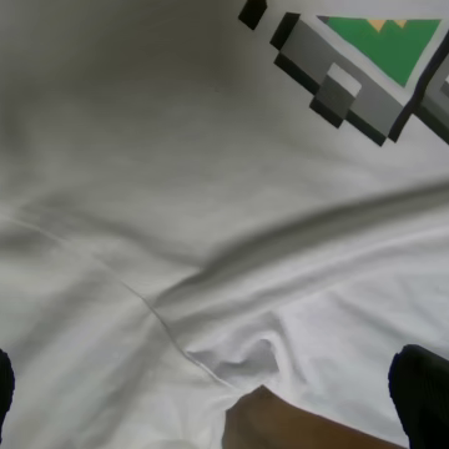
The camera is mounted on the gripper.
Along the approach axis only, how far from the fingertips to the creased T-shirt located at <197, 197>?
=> 10.3 cm
